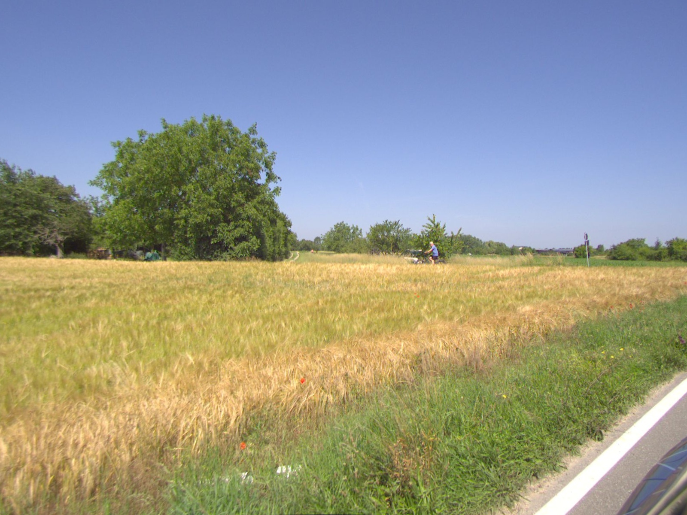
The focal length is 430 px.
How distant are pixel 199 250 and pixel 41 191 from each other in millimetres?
23310

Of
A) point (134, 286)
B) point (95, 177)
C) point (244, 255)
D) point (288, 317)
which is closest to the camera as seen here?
point (288, 317)

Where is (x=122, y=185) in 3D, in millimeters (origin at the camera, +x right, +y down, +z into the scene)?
(-14392, -4531, 27210)

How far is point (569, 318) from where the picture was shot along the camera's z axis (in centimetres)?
808

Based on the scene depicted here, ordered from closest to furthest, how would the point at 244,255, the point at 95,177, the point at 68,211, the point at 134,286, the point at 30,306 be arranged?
the point at 30,306
the point at 134,286
the point at 244,255
the point at 95,177
the point at 68,211

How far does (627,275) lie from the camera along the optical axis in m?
17.4

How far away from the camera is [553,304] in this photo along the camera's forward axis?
919 centimetres

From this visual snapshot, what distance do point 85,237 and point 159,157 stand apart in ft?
95.7

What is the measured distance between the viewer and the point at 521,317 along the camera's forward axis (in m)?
7.85

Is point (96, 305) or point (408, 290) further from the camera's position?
point (408, 290)

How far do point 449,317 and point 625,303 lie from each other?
477 centimetres

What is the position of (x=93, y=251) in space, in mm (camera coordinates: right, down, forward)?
(-36802, -808, 61477)

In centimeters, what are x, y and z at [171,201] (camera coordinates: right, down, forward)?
(-1340, -417, 3282)

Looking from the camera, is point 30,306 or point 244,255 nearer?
point 30,306

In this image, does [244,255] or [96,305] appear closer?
[96,305]

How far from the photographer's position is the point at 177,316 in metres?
9.86

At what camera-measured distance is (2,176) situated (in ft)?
120

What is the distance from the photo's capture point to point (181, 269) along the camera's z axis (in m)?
19.8

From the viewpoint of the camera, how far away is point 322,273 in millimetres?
18469

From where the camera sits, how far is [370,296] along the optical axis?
1308cm

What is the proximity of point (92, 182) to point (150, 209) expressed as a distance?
727cm

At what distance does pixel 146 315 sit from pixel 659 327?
991 centimetres

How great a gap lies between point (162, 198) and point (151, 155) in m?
3.33
